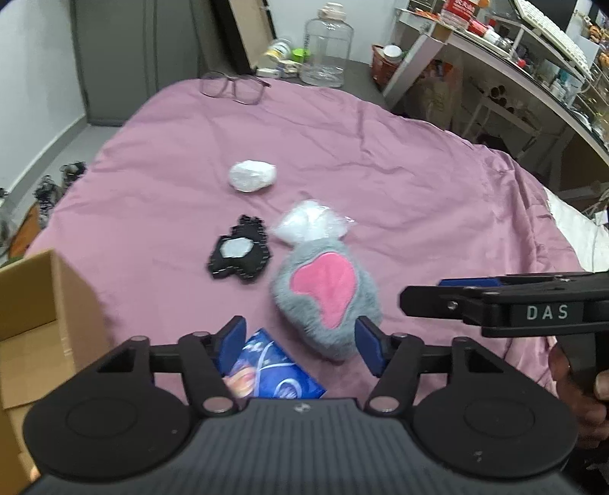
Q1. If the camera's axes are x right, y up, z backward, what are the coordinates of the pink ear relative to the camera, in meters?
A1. (0.019, -0.018, -0.196)

